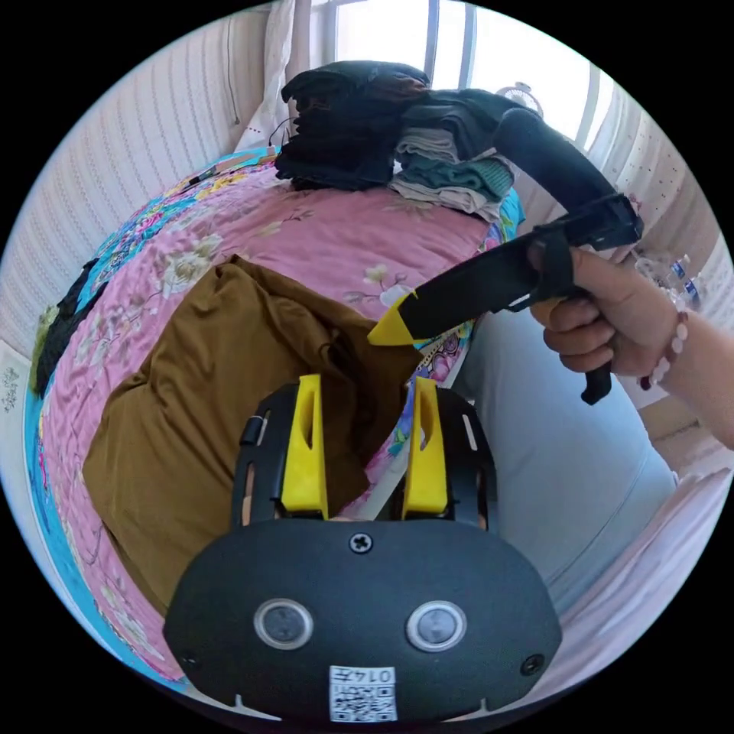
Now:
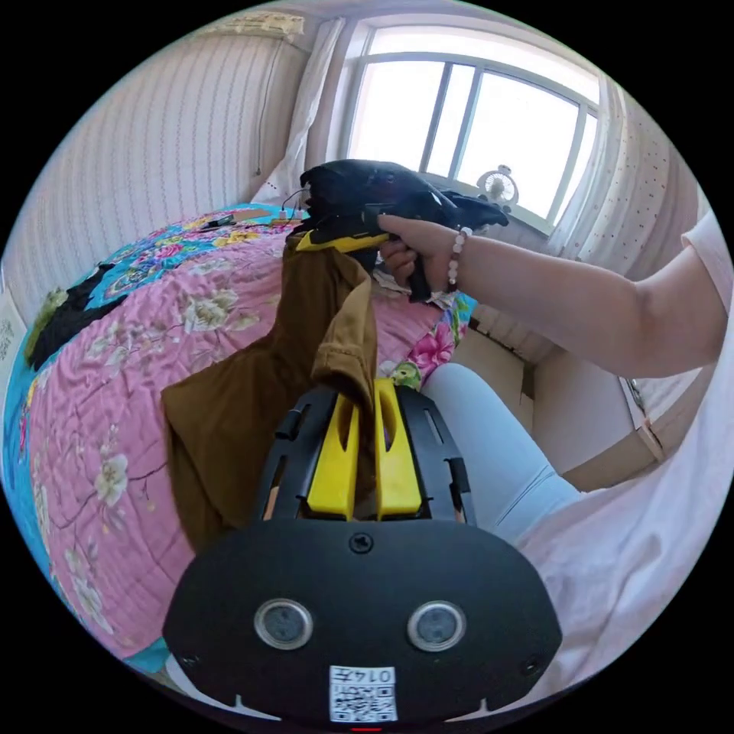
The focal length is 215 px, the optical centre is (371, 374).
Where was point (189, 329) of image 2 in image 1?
[167, 293]
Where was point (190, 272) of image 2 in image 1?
[169, 231]
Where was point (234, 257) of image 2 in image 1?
[217, 201]
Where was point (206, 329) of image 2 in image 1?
[186, 287]
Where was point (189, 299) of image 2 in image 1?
[167, 259]
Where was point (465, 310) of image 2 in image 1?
[510, 225]
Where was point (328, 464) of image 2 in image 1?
moved
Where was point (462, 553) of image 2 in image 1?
on the gripper
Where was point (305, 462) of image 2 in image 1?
on the gripper
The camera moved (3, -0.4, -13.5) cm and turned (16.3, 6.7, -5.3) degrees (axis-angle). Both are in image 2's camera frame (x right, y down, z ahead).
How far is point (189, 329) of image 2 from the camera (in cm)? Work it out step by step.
In image 1: (167, 293)
Lens distortion: too large to triangulate
Depth by eye: about 42.4 cm
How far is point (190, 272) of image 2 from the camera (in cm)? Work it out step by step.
In image 1: (169, 231)
Lens distortion: too large to triangulate
Depth by eye: about 55.6 cm
